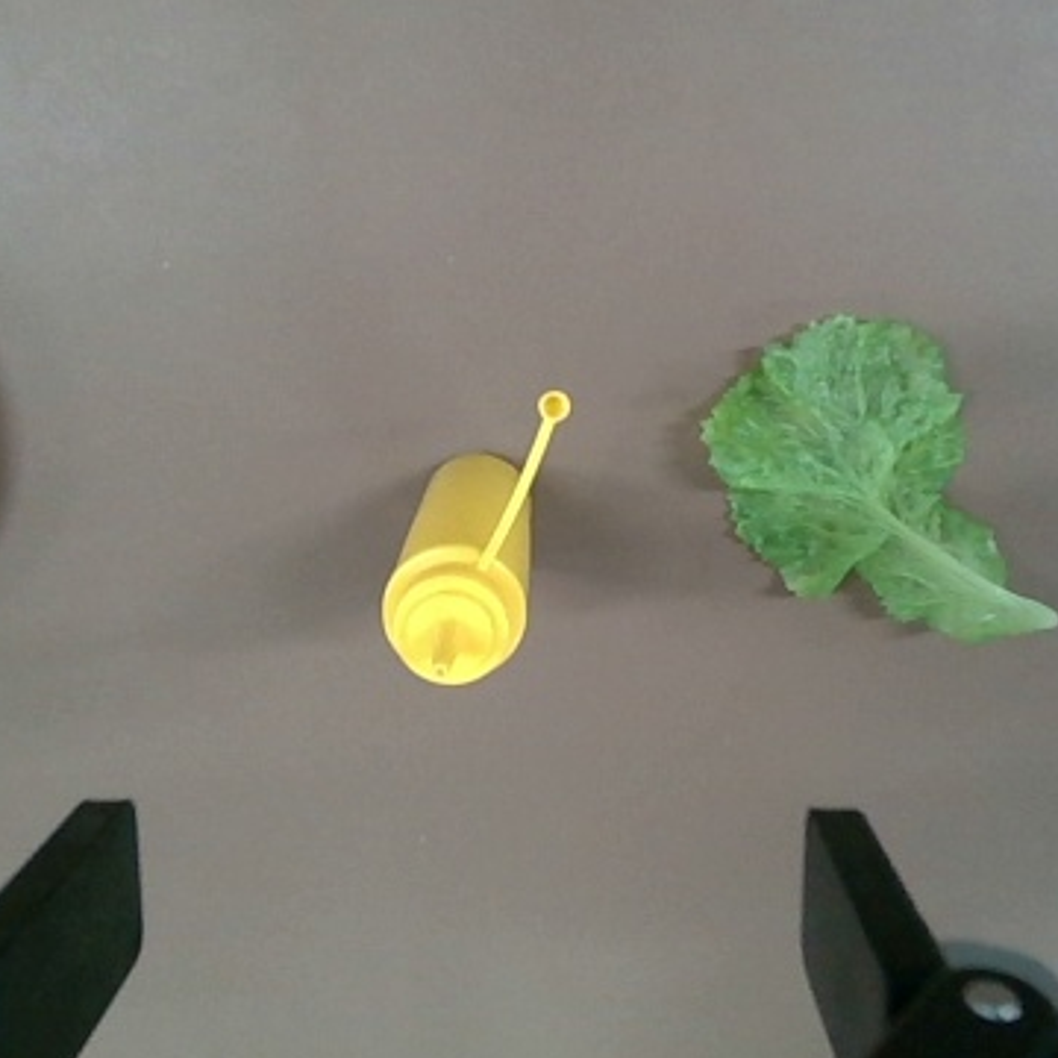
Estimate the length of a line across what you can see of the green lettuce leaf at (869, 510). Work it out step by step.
Actual size ~ 13.9 cm
Endpoints: (793, 335), (917, 621)
Size in the image = sqrt((917 - 793)**2 + (621 - 335)**2) = 312 px
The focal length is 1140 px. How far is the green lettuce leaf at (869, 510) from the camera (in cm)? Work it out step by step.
Distance = focal length * actual size / size in the image = 1140 * 13.9 / 312 = 50.8 cm
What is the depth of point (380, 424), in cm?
50.4
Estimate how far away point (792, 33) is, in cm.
47.3
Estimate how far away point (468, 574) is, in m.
0.367
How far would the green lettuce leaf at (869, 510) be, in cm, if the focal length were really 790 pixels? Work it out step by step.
Distance = focal length * actual size / size in the image = 790 * 13.9 / 312 = 35.2 cm
